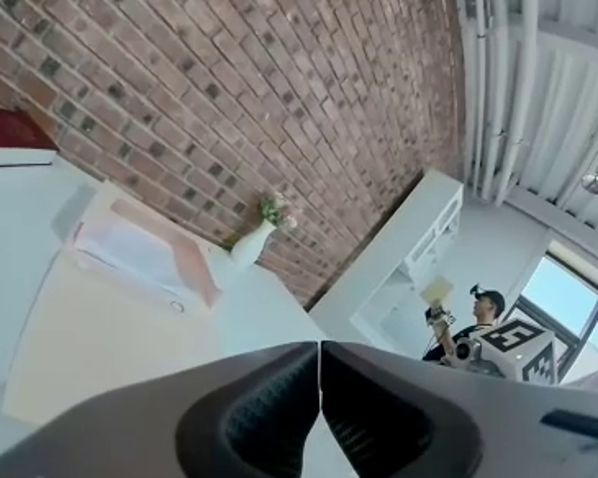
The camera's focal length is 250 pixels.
Tell me the distance from the viewpoint to the box near (130, 252). In centimetres, please. Round it. Reply in plain English. It may not be in the frame, in which case answer missing.
Answer: 51 centimetres from the camera.
